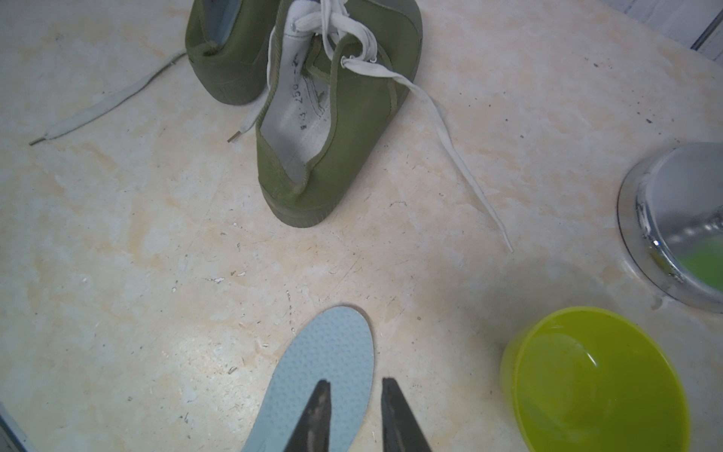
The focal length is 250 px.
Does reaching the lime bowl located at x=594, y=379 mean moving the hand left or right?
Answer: Right, that's it.
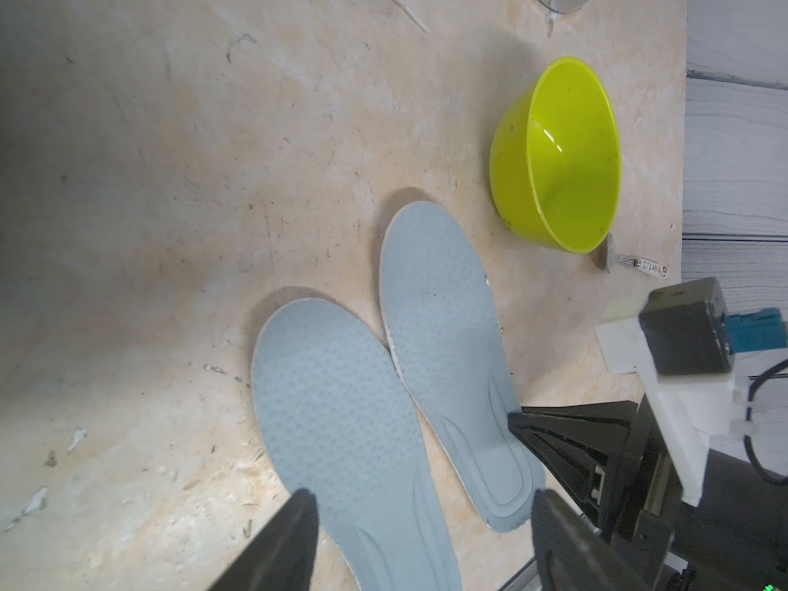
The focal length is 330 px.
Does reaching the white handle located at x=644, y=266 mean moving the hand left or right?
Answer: Right, that's it.
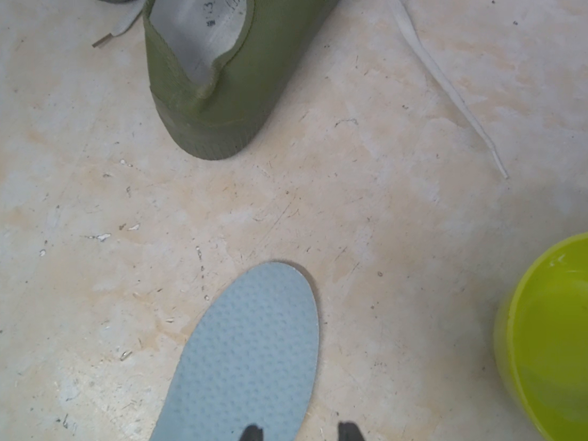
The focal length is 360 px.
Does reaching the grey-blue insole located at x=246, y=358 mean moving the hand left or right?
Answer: Left, that's it.
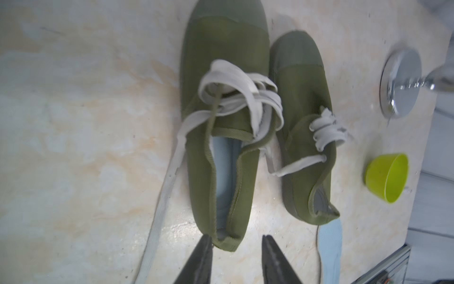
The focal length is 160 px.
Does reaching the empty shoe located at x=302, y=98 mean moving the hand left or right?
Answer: Right, that's it.
